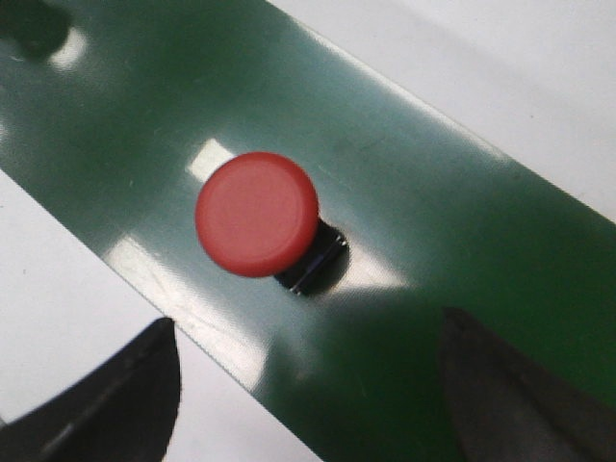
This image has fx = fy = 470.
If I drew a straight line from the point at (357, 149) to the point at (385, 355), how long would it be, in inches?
About 3.5 in, straight-line.
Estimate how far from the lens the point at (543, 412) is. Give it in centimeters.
That's 7.1 cm.
